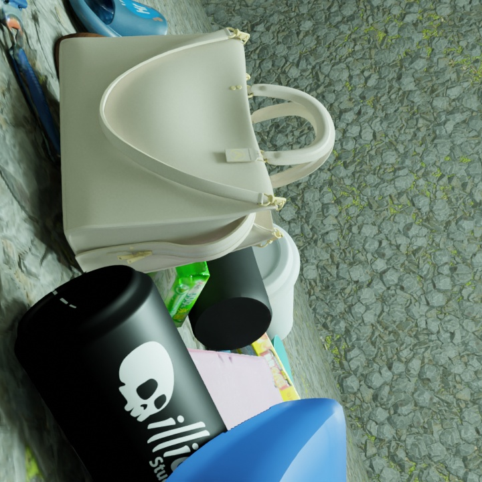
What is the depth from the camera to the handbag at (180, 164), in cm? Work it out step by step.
Edge pixels: (60, 145), (334, 145)
Real size across the line of sight ≈ 20.7 cm
Apparent size = 334 - 60 = 274 px
Focal length ≈ 610 px
Distance from the camera = focal length × real size / apparent size = 610 × 20.7 / 274 = 46.1 cm
